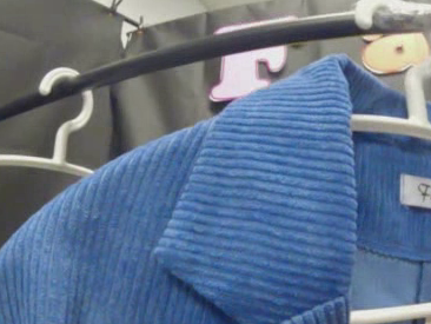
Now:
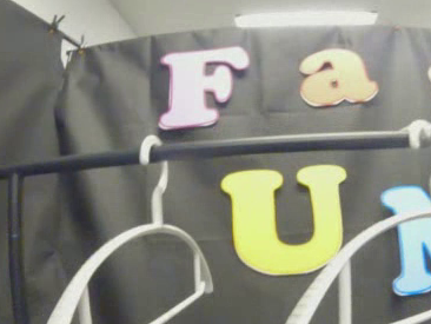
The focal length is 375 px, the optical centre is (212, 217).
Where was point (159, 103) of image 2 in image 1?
[212, 75]
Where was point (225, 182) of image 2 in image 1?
hidden
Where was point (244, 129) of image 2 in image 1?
hidden
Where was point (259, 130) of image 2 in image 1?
hidden
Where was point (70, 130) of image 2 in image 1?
[124, 107]
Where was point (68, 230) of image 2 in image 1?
hidden
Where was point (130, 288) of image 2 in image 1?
hidden
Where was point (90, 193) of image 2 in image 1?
hidden
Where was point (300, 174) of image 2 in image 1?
hidden
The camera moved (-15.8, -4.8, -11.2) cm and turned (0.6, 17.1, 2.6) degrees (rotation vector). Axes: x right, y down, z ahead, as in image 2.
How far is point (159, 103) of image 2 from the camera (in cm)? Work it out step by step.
Same point in image 1: (212, 75)
Lens distortion: too large to triangulate
Depth by eye ≈ 110.1 cm
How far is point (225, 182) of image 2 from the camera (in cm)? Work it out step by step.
Same point in image 1: hidden, so can't triangulate
Depth by eye ≈ 100.0 cm
